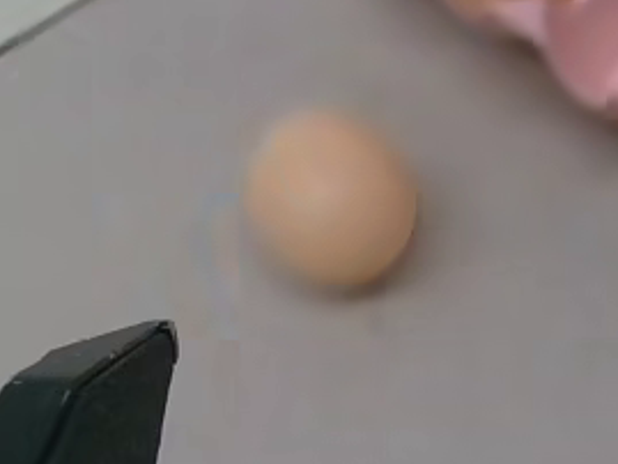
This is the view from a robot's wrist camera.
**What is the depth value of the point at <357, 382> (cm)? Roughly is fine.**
The camera is 19 cm from the point at <357, 382>.

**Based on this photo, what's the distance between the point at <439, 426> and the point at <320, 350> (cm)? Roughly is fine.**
It comes to 3 cm.

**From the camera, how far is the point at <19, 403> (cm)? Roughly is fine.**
The depth is 8 cm.

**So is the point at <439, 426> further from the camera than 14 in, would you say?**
no

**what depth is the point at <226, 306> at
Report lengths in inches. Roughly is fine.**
Its depth is about 8 in.

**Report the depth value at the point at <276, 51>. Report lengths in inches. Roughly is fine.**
The point at <276, 51> sits about 10 in away.

